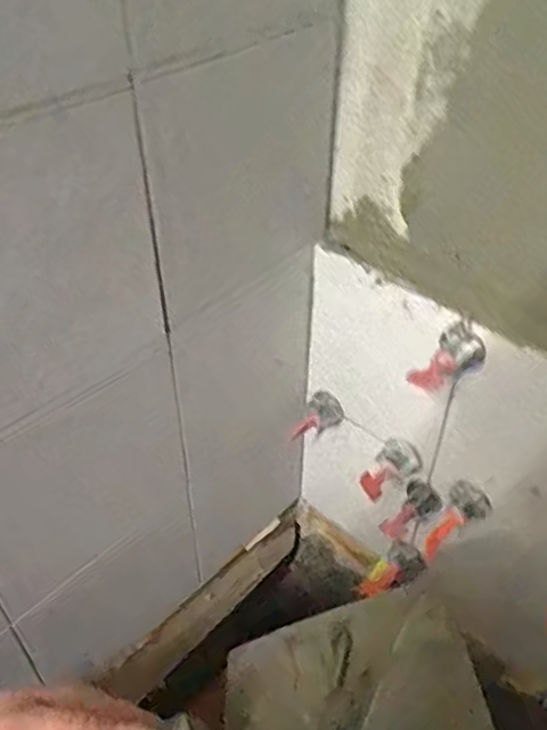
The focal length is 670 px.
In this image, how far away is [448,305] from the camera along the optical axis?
1.418 ft

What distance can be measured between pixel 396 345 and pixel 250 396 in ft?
0.427

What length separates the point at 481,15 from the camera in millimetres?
343

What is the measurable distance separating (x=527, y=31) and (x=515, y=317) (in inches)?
6.09

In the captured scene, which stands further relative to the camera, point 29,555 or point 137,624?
point 137,624

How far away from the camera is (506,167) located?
37.3 centimetres

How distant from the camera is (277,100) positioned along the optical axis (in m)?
0.381

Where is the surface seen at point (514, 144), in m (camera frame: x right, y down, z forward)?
(0.132, -0.121, 0.365)

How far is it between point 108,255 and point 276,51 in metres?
0.143

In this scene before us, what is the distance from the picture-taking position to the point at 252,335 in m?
0.487

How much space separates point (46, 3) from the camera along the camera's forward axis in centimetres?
25.4

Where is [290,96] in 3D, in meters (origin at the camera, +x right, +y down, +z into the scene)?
(0.010, -0.155, 0.387)

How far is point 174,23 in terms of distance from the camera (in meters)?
0.297

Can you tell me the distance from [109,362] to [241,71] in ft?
0.562

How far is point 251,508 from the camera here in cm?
61.1

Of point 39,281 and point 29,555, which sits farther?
point 29,555

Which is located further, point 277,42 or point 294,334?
point 294,334

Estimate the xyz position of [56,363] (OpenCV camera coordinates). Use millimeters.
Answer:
(-114, -1, 349)

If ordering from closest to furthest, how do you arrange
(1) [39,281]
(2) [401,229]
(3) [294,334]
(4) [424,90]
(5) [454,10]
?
(1) [39,281]
(5) [454,10]
(4) [424,90]
(2) [401,229]
(3) [294,334]

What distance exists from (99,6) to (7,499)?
0.248m

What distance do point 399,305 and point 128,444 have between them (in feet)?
0.658

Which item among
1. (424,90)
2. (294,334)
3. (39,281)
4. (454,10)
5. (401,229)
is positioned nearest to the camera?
(39,281)

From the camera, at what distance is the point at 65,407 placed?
364 mm
